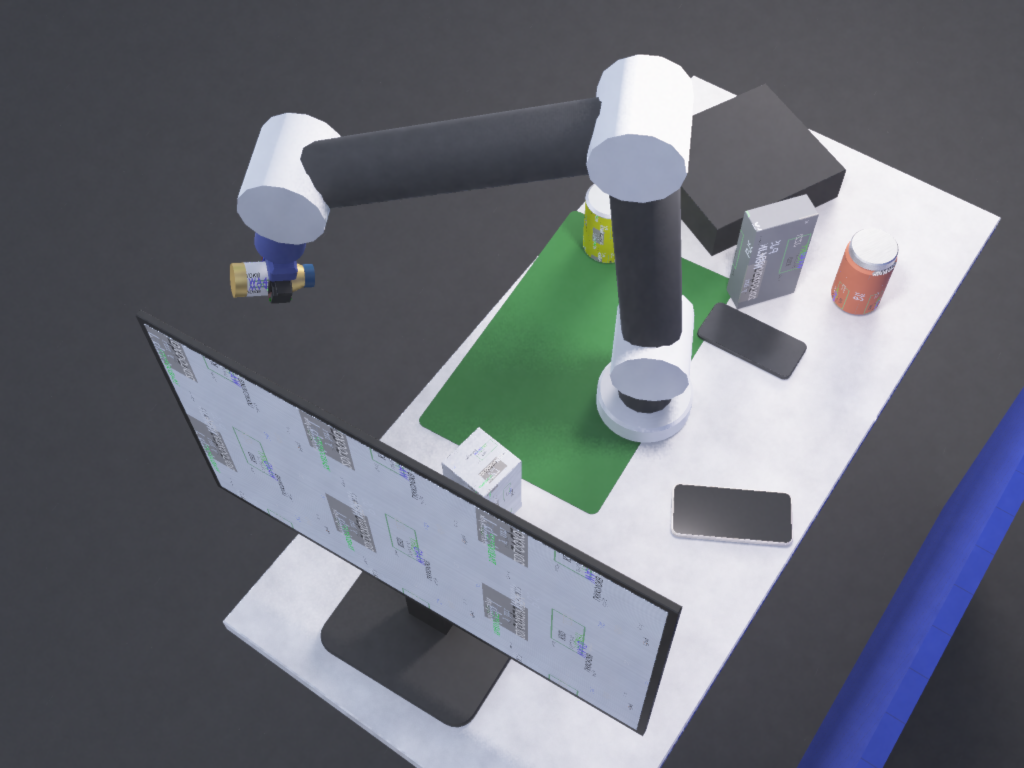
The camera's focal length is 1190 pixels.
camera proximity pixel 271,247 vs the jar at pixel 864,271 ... pixel 271,247
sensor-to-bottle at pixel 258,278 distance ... 1.49 metres
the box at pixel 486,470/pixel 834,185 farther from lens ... pixel 834,185
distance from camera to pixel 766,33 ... 3.23 metres
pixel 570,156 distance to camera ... 1.20 metres
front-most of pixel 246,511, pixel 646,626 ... pixel 646,626
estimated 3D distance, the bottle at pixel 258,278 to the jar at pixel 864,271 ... 0.81 metres
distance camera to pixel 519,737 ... 1.41 metres
